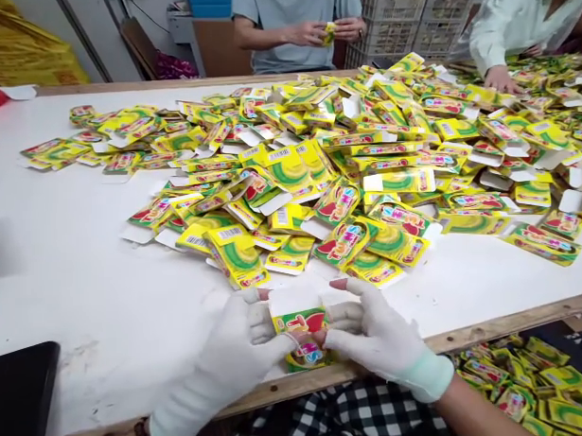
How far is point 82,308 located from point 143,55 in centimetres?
248.7

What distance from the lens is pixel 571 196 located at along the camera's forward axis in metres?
0.51

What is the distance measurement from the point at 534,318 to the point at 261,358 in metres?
0.33

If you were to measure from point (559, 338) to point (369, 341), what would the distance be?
1.01 m

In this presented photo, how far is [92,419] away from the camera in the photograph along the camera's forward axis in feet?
0.99

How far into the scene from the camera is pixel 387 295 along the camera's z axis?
0.39 meters

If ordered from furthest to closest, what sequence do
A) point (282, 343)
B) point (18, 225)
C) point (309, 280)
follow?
point (18, 225) > point (309, 280) > point (282, 343)

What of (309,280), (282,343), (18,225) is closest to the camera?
(282,343)

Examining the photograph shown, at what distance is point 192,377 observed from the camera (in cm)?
26.0

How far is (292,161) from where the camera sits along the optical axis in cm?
47.1

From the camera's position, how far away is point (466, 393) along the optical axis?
0.24 m

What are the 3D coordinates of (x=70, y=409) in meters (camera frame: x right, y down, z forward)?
(-0.224, 0.260, 0.312)

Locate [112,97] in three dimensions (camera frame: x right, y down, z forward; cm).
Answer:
(-54.0, -48.8, 98.0)

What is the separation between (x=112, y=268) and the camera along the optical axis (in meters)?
0.45

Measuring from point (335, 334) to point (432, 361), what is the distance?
0.09 m

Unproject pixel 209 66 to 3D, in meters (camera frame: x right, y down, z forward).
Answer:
(-0.590, -1.486, 2.338)

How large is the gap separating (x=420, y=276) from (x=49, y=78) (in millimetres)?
2625

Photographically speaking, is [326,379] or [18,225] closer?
[326,379]

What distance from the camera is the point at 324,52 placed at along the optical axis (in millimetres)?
1343

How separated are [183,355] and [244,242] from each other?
19.0 cm

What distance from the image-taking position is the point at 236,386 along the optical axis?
24.9 centimetres

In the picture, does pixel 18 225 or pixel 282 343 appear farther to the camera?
pixel 18 225
